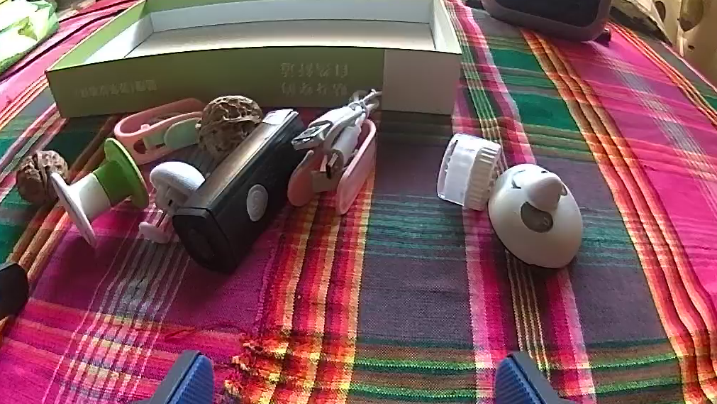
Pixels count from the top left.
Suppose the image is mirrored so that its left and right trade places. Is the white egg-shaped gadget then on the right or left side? left
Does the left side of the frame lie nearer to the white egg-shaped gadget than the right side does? no
